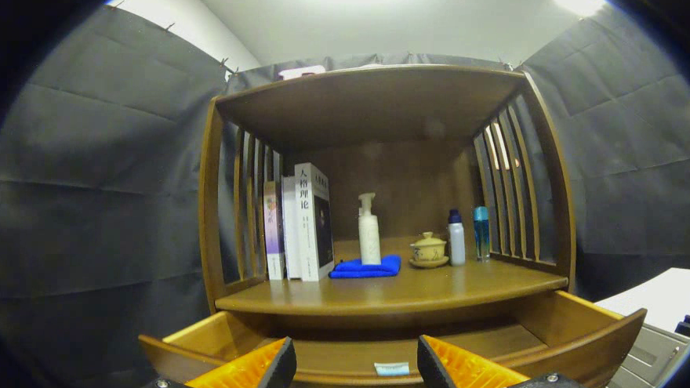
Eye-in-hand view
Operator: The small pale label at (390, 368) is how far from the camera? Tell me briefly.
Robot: Roughly 260 millimeters.
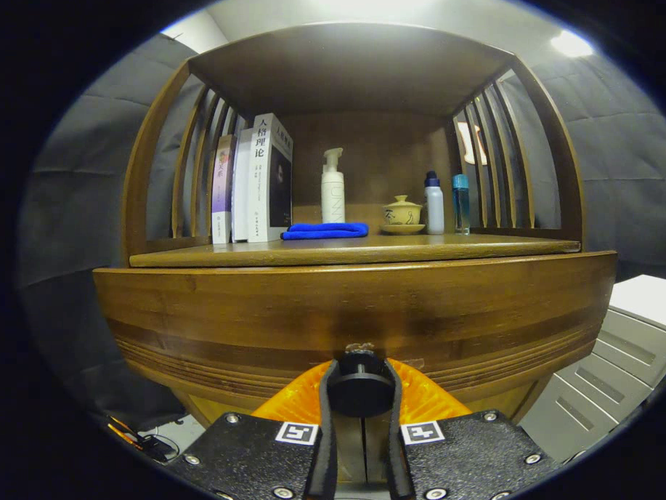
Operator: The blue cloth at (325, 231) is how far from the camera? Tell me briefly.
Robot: Roughly 391 millimeters.
